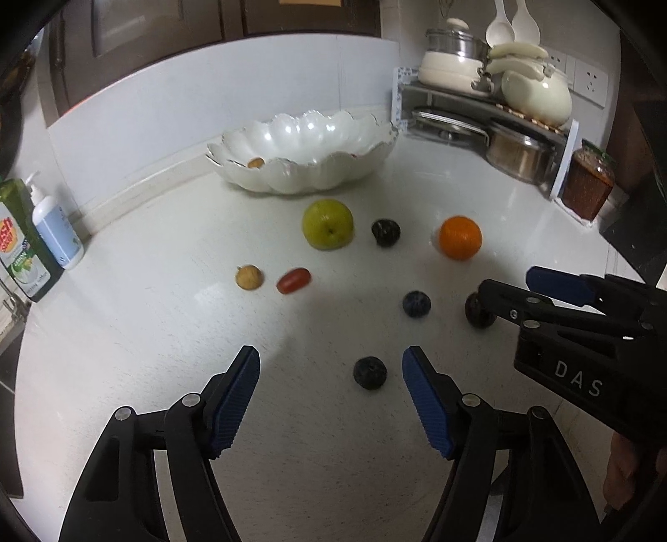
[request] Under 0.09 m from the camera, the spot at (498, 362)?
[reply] No.
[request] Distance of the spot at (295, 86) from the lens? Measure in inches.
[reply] 15.7 in.
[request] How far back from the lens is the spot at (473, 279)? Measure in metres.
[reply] 0.215 m.
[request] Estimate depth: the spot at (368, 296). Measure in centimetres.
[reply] 20.9 cm.
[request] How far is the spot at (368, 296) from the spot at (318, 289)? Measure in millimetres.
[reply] 42 mm.
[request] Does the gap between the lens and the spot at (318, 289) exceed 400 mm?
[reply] No.
